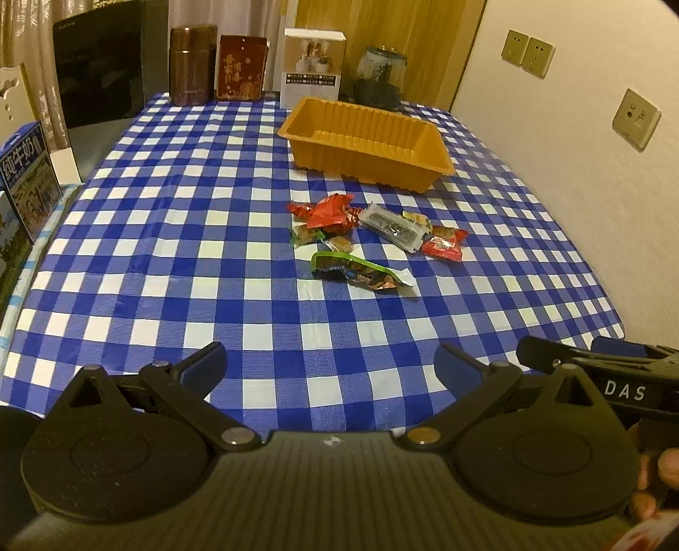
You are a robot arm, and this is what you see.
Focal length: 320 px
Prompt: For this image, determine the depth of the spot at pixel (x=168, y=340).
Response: About 25.9 cm

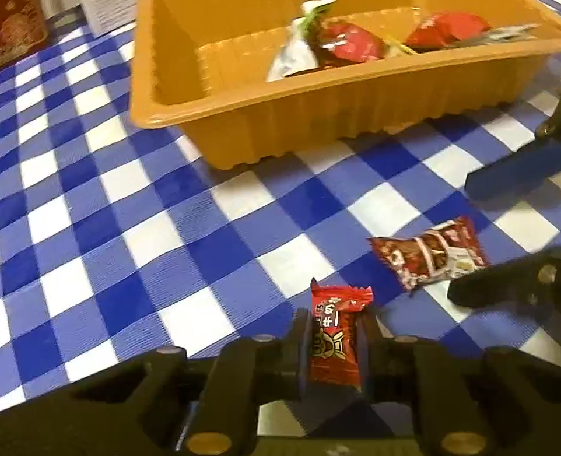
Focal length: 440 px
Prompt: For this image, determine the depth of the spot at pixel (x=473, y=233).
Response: About 20.0 cm

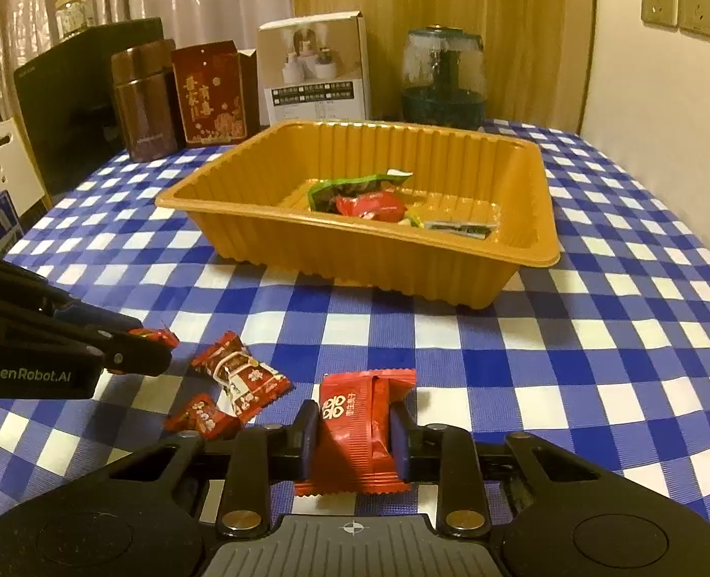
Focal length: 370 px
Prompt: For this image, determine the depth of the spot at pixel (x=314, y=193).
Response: About 30.0 cm

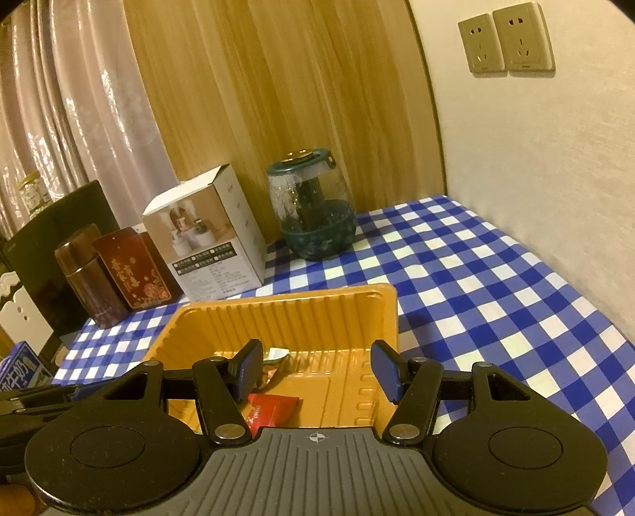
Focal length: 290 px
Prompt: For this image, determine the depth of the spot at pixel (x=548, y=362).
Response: About 21.3 cm

